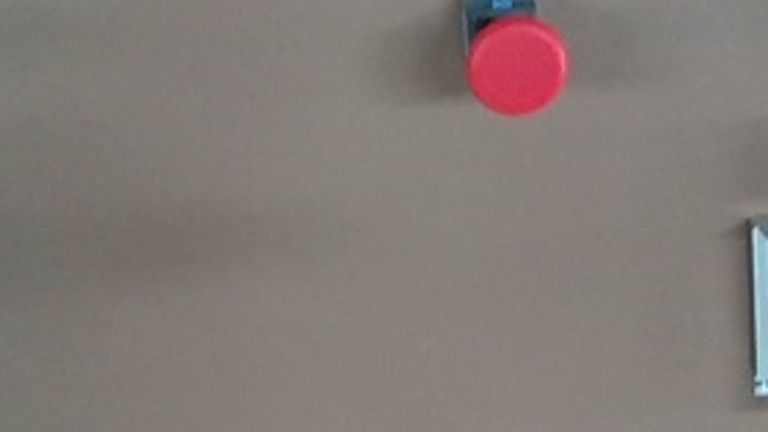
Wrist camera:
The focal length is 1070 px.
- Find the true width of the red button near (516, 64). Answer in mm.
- It measures about 37 mm.
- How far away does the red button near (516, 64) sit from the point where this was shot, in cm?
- Somewhere near 40.7 cm.
